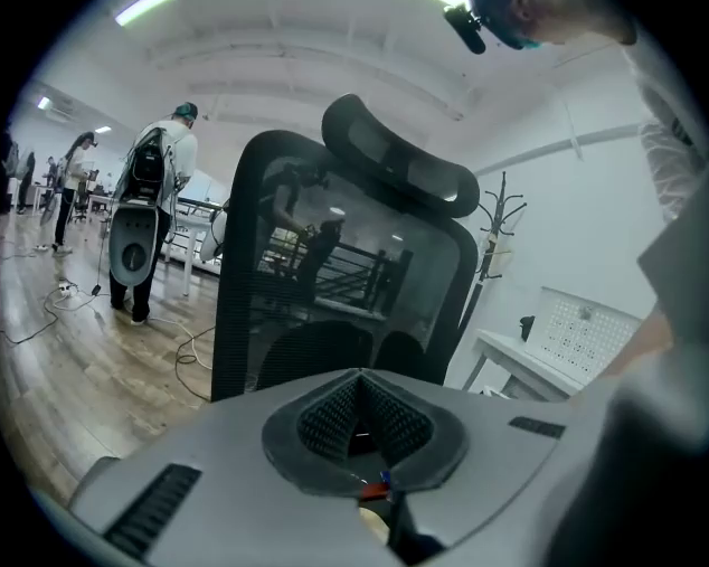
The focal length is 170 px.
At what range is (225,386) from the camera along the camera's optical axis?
17.2 cm

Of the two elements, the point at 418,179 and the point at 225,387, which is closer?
the point at 225,387

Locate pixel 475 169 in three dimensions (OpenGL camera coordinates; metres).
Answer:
(1.251, 1.191, -1.326)

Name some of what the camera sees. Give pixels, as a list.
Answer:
- white perforated basket [584, 338]

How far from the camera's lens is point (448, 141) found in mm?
1878

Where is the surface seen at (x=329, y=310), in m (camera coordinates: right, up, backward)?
(-0.037, -0.040, -0.245)

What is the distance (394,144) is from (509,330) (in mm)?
1193

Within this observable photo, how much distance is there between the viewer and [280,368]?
0.682ft

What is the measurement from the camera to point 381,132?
27.0cm

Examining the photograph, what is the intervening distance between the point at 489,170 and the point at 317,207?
6.294ft

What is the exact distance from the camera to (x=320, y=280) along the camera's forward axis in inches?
9.53

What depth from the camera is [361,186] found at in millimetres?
277

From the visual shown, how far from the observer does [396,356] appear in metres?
0.291

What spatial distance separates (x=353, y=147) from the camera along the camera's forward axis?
0.250 metres

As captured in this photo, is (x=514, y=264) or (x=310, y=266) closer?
(x=310, y=266)

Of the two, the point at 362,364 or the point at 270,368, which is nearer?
the point at 270,368

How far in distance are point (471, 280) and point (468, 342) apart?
1021mm

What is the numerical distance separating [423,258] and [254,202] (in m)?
0.311
